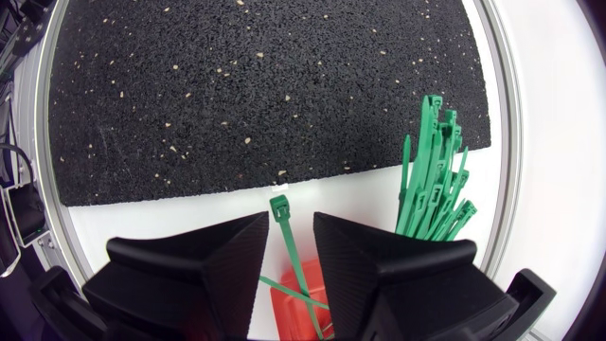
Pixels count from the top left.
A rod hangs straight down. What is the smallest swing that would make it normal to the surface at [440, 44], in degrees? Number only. 2
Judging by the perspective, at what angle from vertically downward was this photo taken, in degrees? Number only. 17
